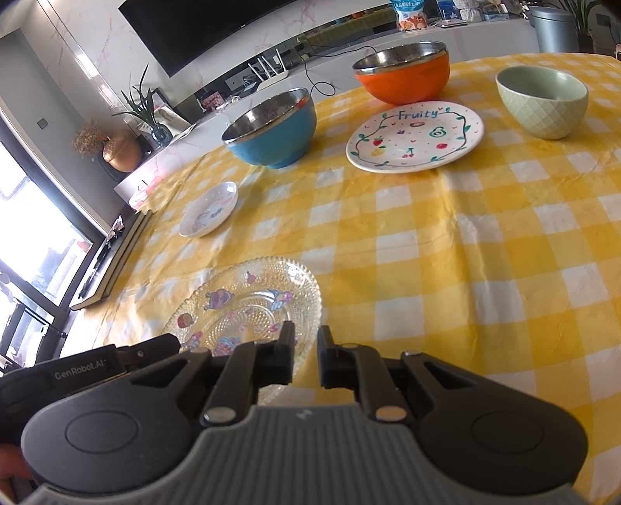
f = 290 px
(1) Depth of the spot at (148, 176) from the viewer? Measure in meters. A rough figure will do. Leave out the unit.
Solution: 1.89
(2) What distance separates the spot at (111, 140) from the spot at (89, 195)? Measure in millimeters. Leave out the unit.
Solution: 549
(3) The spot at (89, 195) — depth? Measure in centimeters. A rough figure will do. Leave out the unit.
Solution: 193
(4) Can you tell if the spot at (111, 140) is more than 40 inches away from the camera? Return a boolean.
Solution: true
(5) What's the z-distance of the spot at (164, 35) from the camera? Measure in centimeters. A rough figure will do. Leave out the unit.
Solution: 118
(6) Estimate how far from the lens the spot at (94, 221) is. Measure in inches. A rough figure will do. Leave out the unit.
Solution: 79
